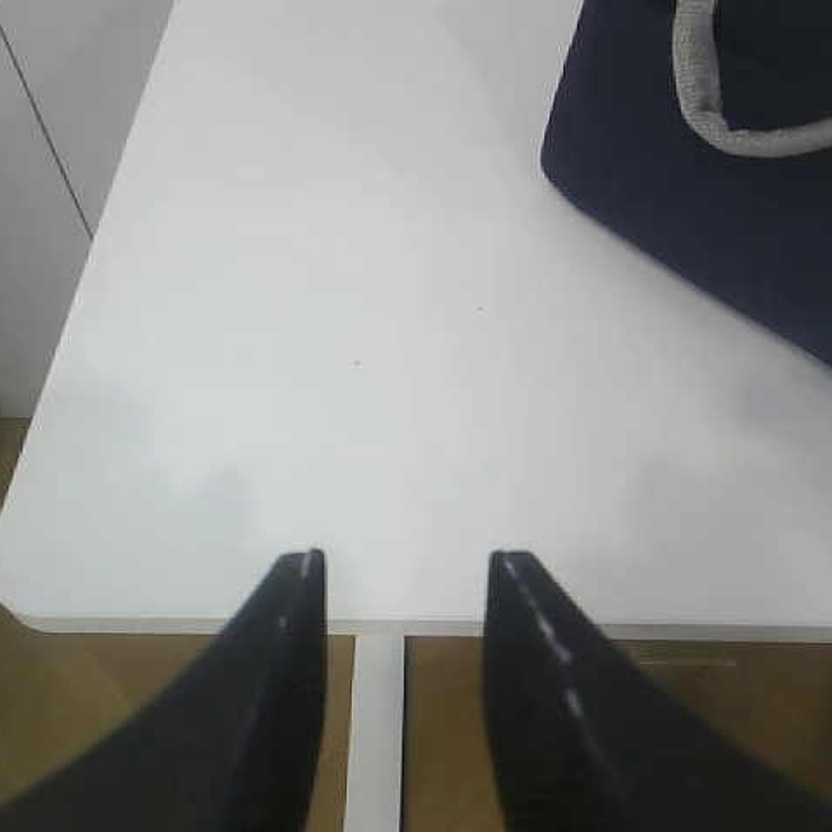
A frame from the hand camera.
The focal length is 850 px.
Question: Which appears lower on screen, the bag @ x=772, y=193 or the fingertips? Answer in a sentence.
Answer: In the photo, the fingertips appear lower than the bag @ x=772, y=193.

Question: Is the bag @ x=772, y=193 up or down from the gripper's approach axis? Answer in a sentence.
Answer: For pointing at the bag @ x=772, y=193, the required vertical shift in the gripper's own frame is up.

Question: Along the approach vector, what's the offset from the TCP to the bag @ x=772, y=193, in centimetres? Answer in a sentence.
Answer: Ignoring sideways offset, the bag @ x=772, y=193 is ahead of the fingertips along the approach axis by 23.4 centimetres.

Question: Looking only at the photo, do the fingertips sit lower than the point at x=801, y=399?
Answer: Yes.

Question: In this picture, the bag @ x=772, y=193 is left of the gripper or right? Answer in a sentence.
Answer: The side of the gripper that the bag @ x=772, y=193 is on is the right.

